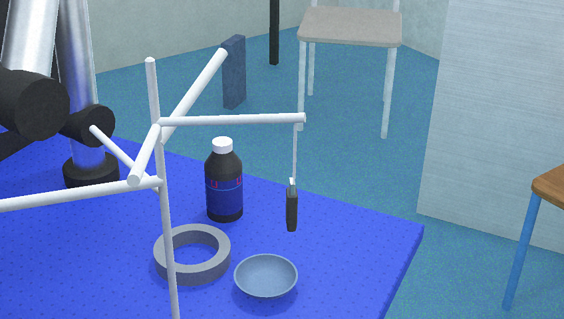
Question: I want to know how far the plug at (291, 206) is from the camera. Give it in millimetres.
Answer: ~569 millimetres

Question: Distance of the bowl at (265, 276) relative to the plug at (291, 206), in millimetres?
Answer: ~323 millimetres

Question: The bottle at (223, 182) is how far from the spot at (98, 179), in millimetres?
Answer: ~230 millimetres

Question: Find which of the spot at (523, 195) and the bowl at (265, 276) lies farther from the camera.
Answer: the spot at (523, 195)

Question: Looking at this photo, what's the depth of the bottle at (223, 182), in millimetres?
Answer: ~937 millimetres

